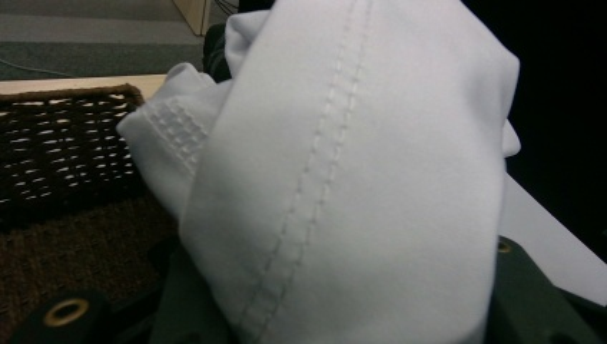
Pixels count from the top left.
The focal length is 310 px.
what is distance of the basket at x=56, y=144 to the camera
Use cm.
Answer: 23 cm
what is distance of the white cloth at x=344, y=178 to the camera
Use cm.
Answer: 6 cm
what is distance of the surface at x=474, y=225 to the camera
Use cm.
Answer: 6 cm
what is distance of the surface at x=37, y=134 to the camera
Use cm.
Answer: 22 cm
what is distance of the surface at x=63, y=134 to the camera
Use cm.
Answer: 23 cm
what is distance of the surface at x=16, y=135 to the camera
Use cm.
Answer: 21 cm
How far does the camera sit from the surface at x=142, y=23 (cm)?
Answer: 170 cm
